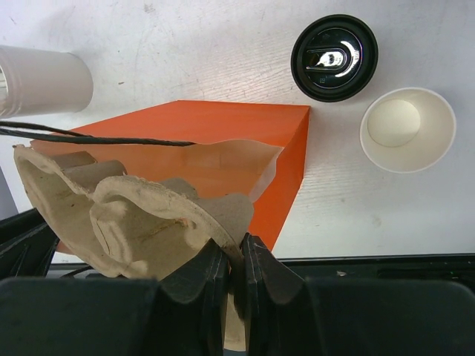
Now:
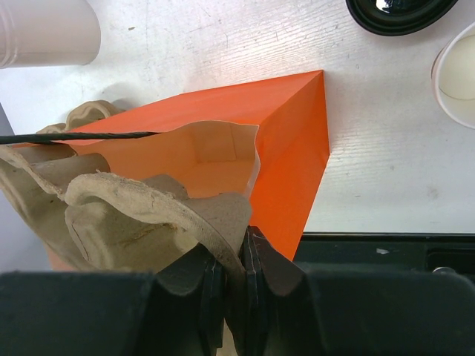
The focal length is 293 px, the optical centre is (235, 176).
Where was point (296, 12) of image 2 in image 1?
[259, 76]
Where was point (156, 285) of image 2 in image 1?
on the gripper
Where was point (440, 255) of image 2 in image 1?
[388, 275]
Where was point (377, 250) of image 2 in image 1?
[337, 272]
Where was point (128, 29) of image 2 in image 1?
[118, 83]
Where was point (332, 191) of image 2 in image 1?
[295, 222]
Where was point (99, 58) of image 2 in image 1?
[90, 107]
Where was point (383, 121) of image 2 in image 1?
[332, 162]
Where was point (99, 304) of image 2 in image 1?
on the gripper
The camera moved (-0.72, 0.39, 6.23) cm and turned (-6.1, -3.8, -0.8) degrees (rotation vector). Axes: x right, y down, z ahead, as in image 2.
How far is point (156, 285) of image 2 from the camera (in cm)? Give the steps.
In image 1: it moves with the camera, so can't triangulate
Estimated depth ≈ 3.6 cm
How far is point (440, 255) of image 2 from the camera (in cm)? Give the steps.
In image 1: (388, 275)
Lens distortion: small
With the camera's turn undone = (388, 275) rotated by (6.1, 3.8, 0.8) degrees = (407, 247)
Disparity in x = 407 - 440 = -33 px
Pixels from centre = 407 - 235 = 172 px
Depth = (focal length × move right - pixels from centre × move ahead) / disparity = (293 × (-0.72) - 172 × 6.23) / (-33) = (-210.96 - 1071.56) / (-33) = -1282.52 / (-33) = 38.9 cm
